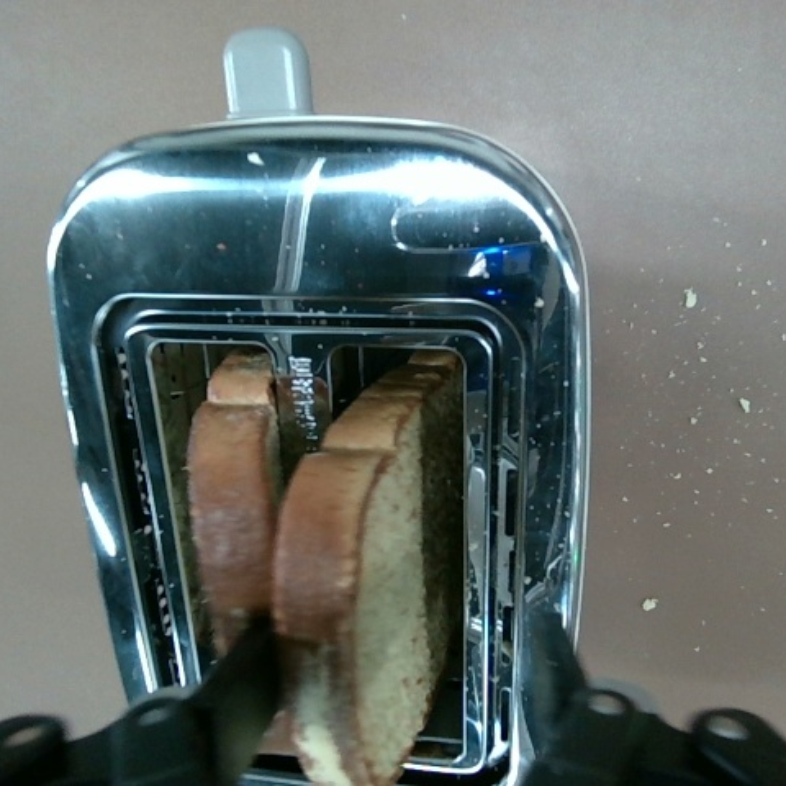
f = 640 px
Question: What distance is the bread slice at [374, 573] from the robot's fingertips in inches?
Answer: 1.5 in.

